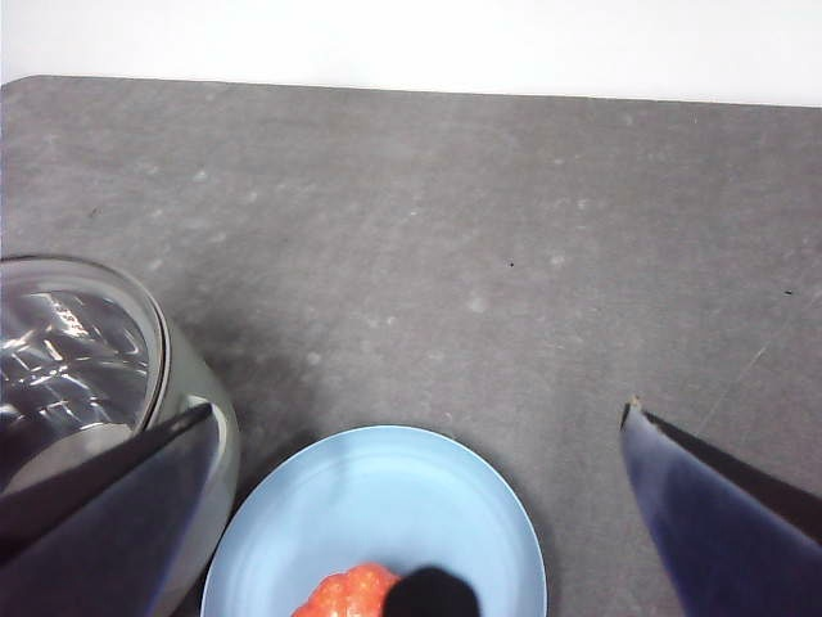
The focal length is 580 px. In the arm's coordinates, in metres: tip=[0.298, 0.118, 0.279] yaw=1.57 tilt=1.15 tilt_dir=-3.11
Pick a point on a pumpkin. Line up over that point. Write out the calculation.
Pumpkin: at (353, 590)
Going straight down, the gripper lands: below the picture
Gap right in the picture ≈ -0.046 m
Gap up in the picture ≈ 0.032 m
Picture right, in the arm's axes = (cos(yaw), sin(yaw)) = (cos(1.57), sin(1.57)) = (0.001, 1.000)
Picture up, in the arm's axes = (-sin(yaw), cos(yaw)) = (-1.000, 0.001)
Move = gap right × picture right + gap up × picture up = -0.046 × (0.001, 1.000) + 0.032 × (-1.000, 0.001) = (-0.032, -0.046) m
New position = tip + move = (0.298, 0.118) + (-0.032, -0.046) = (0.266, 0.072) m
Distance to move = √((-0.032)² + (-0.046)²) = 0.056 m
Lined up before the move (within 0.02 m)? 0.056 ≥ 0.02, so no
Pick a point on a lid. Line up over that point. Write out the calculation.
Lid: at (64, 334)
Going straight down, the gripper lands: below the picture
Gap right in the picture ≈ -0.249 m
Gap up in the picture ≈ 0.185 m
Picture right, in the arm's axes = (cos(yaw), sin(yaw)) = (cos(1.57), sin(1.57)) = (0.001, 1.000)
Picture up, in the arm's axes = (-sin(yaw), cos(yaw)) = (-1.000, 0.001)
Move = gap right × picture right + gap up × picture up = -0.249 × (0.001, 1.000) + 0.185 × (-1.000, 0.001) = (-0.185, -0.249) m
New position = tip + move = (0.298, 0.118) + (-0.185, -0.249) = (0.113, -0.131) m
Distance to move = √((-0.185)² + (-0.249)²) = 0.310 m
Lined up before the move (within 0.02 m)? 0.310 ≥ 0.02, so no
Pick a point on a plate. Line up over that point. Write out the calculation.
Plate: at (385, 503)
Going straight down, the gripper lands: below the picture
Gap right in the picture ≈ -0.038 m
Gap up in the picture ≈ 0.104 m
Picture right, in the arm's axes = (cos(yaw), sin(yaw)) = (cos(1.57), sin(1.57)) = (0.001, 1.000)
Picture up, in the arm's axes = (-sin(yaw), cos(yaw)) = (-1.000, 0.001)
Move = gap right × picture right + gap up × picture up = -0.038 × (0.001, 1.000) + 0.104 × (-1.000, 0.001) = (-0.104, -0.038) m
New position = tip + move = (0.298, 0.118) + (-0.104, -0.038) = (0.194, 0.080) m
Distance to move = √((-0.104)² + (-0.038)²) = 0.111 m
Lined up before the move (within 0.02 m)? 0.111 ≥ 0.02, so no
